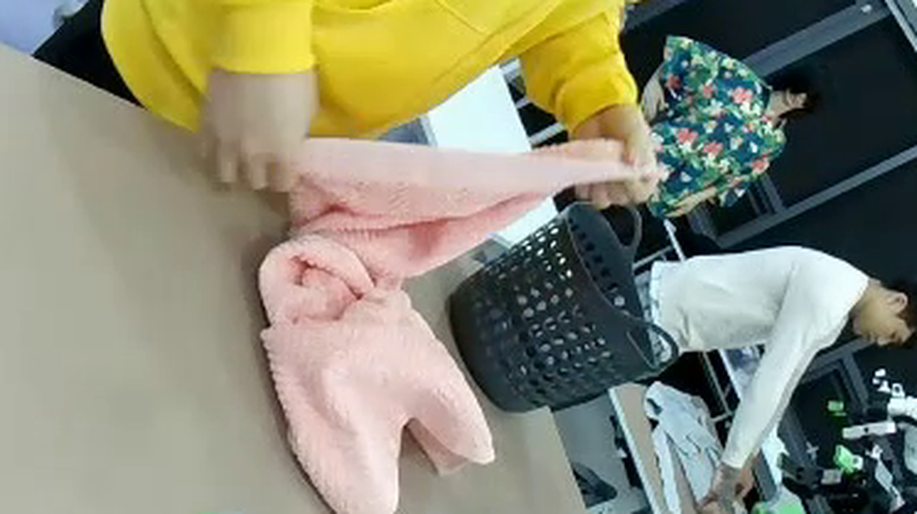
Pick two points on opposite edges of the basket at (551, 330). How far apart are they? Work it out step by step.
Physical span ≈ 22.0 cm
Edge pixels: (532, 234), (587, 399)
Span in the image = √((587 - 532)² + (399 - 234)²) = 174 px
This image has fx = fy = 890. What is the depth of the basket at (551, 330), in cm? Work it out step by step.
Distance from the camera = focal length × physical span / span in the image = 890 × 22.0 / 174 = 112.5 cm
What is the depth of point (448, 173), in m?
0.778
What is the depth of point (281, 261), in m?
0.769
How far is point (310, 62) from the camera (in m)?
0.691
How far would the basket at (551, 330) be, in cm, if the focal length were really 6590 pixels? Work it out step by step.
Distance from the camera = focal length × physical span / span in the image = 6590 × 22.0 / 174 = 833.2 cm
